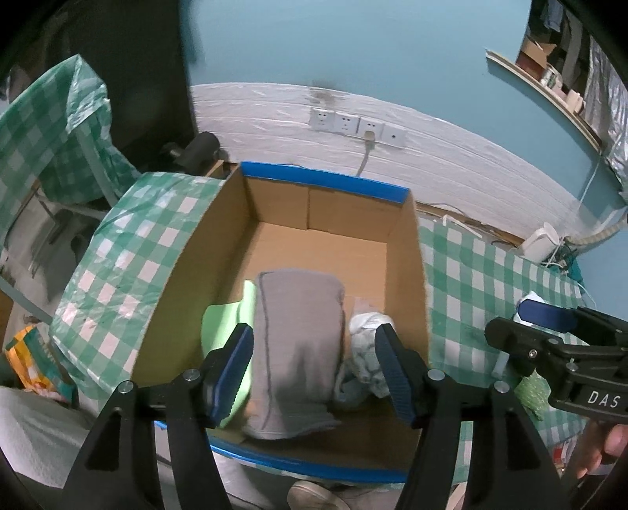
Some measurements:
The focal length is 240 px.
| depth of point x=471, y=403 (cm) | 5.9 |
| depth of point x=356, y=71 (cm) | 56.6 |
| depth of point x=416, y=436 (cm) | 13.2 |
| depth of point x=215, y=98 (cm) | 71.3 |
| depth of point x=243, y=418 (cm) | 20.8 |
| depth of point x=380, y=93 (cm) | 61.1 |
